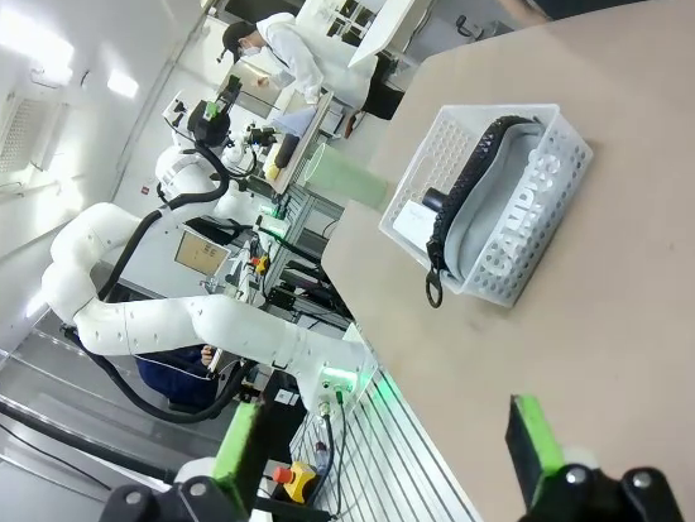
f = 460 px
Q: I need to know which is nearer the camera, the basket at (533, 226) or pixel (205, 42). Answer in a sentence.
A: Between the basket at (533, 226) and pixel (205, 42), the lens is nearest to the basket at (533, 226).
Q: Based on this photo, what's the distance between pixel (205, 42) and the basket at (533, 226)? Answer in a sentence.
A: The distance separating pixel (205, 42) and the basket at (533, 226) is roughly 549.0 cm.
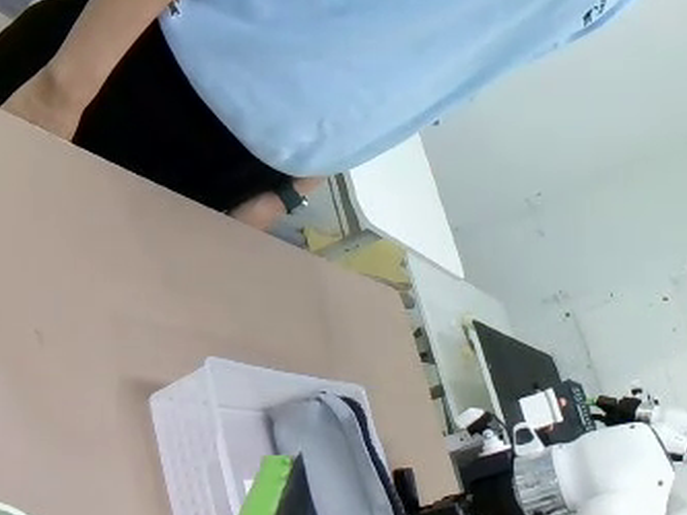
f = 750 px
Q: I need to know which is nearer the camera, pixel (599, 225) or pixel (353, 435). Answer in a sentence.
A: Between pixel (599, 225) and pixel (353, 435), the lens is nearest to pixel (353, 435).
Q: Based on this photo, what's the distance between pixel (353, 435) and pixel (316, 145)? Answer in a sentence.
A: The distance separating pixel (353, 435) and pixel (316, 145) is roughly 30.5 cm.
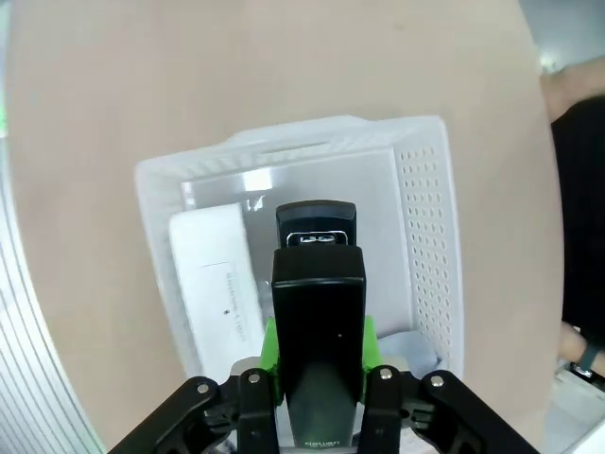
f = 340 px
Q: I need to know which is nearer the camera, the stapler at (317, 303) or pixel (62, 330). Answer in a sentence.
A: Between the stapler at (317, 303) and pixel (62, 330), the lens is nearest to the stapler at (317, 303).
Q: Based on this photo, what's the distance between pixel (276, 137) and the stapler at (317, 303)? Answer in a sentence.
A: The distance separating pixel (276, 137) and the stapler at (317, 303) is roughly 13.7 cm.
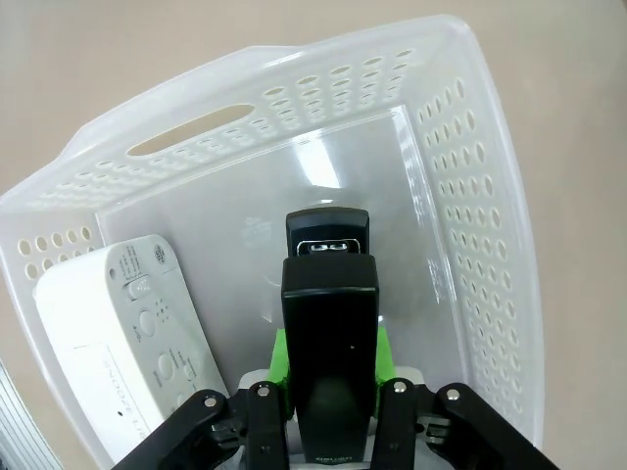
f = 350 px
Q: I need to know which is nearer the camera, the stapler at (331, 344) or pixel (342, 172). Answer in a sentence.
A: Between the stapler at (331, 344) and pixel (342, 172), the lens is nearest to the stapler at (331, 344).
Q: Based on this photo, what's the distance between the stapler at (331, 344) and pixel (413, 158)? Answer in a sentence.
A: The distance separating the stapler at (331, 344) and pixel (413, 158) is roughly 11.2 cm.
